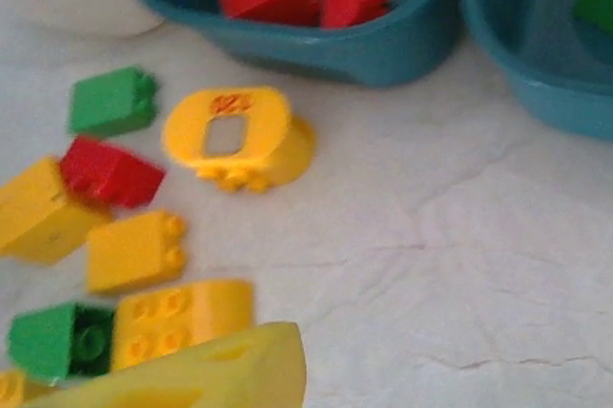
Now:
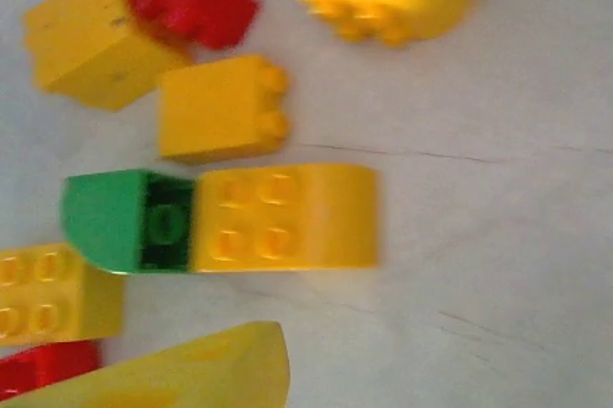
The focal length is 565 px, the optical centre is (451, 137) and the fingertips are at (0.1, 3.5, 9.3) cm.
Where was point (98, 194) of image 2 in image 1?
[37, 327]
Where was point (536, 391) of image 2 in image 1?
out of view
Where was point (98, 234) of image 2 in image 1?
[37, 357]
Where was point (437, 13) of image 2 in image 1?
[285, 167]
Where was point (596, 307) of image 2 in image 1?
[402, 356]
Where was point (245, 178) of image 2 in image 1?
[151, 299]
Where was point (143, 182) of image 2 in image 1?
[74, 313]
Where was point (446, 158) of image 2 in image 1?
[298, 266]
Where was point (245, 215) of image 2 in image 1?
[151, 326]
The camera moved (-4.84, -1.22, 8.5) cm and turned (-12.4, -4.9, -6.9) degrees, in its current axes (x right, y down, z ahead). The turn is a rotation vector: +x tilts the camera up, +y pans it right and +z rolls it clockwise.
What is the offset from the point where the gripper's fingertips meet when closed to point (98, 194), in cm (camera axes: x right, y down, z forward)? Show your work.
In image 1: (37, 327)
Lens distortion: small
Corrected for the turn = (37, 327) rotated by (12.4, 4.9, 6.9) degrees = (110, 149)
Shift in y = 149 - 194 = -45 px
Pixels from centre = 149 - 137 = 12 px
Depth = (focal length * move down - pixels from centre * move ahead) / shift = (565 * (-1.22) - 12 * 8.5) / (-45) = (-689.3 - 102) / (-45) = -791.3 / (-45) = 17.6 cm
Right of the camera = (x - centre x) * depth / focal length = (98 - 451) * 17.6 / 565 = -11.0 cm
Down from the camera = (y - centre y) * depth / focal length = (194 - 137) * 17.6 / 565 = 1.8 cm
Offset = (right, down, depth) - fingertips = (-11.0, 1.8, 17.6) - (0.1, 3.5, 9.3) = (-11.1, -1.7, 8.3) cm
Would the fingertips close on that exact spot? no
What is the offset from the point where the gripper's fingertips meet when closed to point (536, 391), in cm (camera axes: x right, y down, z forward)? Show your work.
In image 1: out of view, so can't triangulate
Depth ≈ 15.9 cm
Right of the camera = (x - centre x) * depth / focal length = (536 - 451) * 15.9 / 565 = 2.4 cm
Down from the camera = (y - centre y) * depth / focal length = (391 - 137) * 15.9 / 565 = 7.1 cm
Offset = (right, down, depth) - fingertips = (2.4, 7.1, 15.9) - (0.1, 3.5, 9.3) = (2.3, 3.6, 6.6) cm
Would the fingertips close on that exact spot? no
